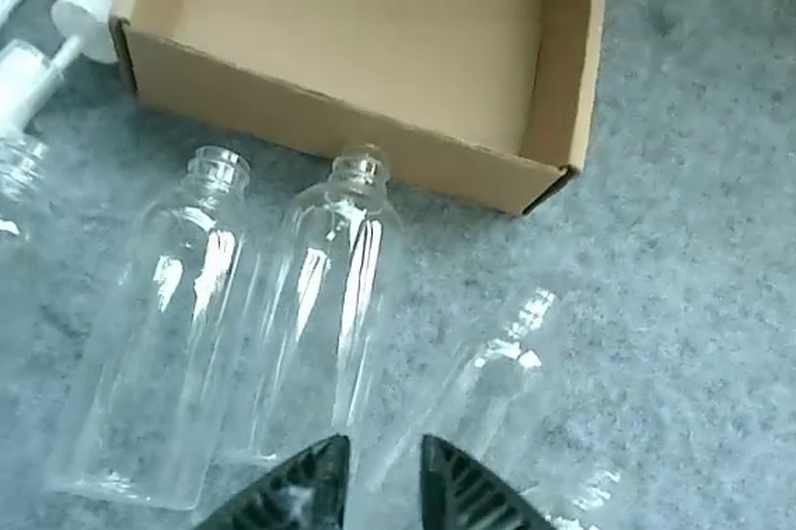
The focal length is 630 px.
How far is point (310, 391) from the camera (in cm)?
21.4
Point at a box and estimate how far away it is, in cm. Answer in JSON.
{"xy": [360, 70], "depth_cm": 24.3}
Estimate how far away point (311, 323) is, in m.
0.219
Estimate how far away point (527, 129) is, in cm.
25.2
